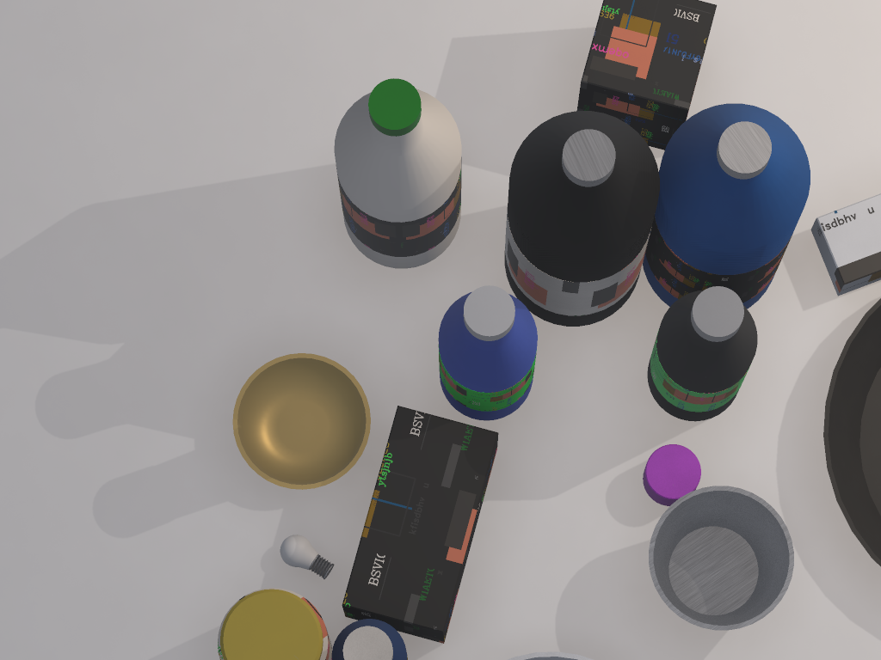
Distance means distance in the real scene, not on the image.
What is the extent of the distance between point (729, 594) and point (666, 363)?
0.624 ft

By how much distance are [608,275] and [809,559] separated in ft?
0.846

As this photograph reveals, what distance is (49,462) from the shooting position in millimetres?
2456

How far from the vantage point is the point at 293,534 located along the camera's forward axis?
2.436 metres

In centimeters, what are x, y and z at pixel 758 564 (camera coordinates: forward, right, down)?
(243.7, 20.1, 14.8)

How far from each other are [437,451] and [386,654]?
0.140m

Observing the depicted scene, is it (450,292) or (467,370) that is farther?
(450,292)

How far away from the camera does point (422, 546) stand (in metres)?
2.371

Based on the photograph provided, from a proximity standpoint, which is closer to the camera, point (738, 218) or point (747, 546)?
point (738, 218)

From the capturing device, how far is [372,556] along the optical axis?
93.31 inches

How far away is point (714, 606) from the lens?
243.5cm

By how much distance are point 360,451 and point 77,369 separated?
0.634 feet

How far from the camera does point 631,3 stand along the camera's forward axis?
93.61 inches

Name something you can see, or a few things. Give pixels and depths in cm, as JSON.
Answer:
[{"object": "cylinder", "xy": [671, 473], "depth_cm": 241.8}, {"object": "cup", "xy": [721, 558], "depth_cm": 244.0}]

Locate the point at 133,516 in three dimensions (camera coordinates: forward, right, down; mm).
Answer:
(2450, -195, 118)

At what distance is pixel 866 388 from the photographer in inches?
96.63

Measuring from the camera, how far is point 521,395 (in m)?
2.419

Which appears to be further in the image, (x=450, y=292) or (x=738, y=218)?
(x=450, y=292)
